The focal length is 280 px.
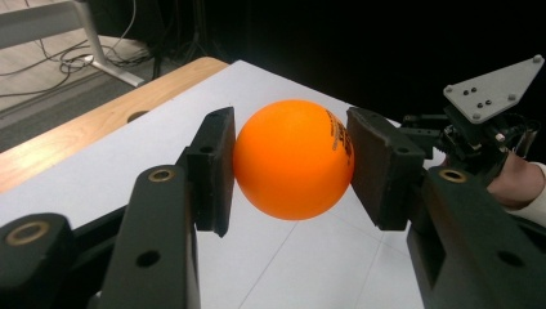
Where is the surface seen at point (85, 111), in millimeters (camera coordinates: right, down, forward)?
(-1020, -237, 1510)

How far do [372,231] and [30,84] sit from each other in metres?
2.098

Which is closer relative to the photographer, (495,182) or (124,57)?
(495,182)

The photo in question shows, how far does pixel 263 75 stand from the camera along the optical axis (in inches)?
22.91

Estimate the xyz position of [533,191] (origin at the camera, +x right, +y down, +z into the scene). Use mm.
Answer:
(280, 39, 298)

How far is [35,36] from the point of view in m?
1.459

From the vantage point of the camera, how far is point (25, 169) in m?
0.379

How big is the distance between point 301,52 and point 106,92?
119.0 cm

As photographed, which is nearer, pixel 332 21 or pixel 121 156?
pixel 121 156

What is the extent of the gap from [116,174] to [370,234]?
12.78 inches

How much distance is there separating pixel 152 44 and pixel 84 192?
1.822m

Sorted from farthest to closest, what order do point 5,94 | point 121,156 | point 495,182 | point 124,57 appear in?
point 124,57, point 5,94, point 121,156, point 495,182

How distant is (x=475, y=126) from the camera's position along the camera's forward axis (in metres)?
0.269

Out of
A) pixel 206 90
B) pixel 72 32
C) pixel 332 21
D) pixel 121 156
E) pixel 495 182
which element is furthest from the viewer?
pixel 72 32

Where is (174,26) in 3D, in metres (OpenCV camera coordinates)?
(-0.603, -0.787, 1.702)

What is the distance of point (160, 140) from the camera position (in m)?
0.411

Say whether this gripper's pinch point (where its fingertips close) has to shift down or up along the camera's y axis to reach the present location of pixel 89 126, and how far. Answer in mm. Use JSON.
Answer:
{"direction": "up", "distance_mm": 41}

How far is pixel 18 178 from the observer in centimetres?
36.6

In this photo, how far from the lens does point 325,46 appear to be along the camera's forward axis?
1.236 metres

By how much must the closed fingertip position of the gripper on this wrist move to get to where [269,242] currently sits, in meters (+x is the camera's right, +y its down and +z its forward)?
(-0.008, 0.102, 0.203)

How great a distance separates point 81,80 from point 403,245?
6.634 feet

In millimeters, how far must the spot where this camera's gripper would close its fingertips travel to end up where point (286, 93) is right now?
447

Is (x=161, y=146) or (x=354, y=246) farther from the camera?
(x=161, y=146)

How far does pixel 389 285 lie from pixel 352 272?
3.9cm

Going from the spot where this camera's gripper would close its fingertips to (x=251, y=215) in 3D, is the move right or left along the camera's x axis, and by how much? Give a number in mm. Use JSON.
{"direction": "left", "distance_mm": 30}

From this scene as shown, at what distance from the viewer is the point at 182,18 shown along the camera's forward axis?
161.8 cm

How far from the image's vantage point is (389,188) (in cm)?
8.0
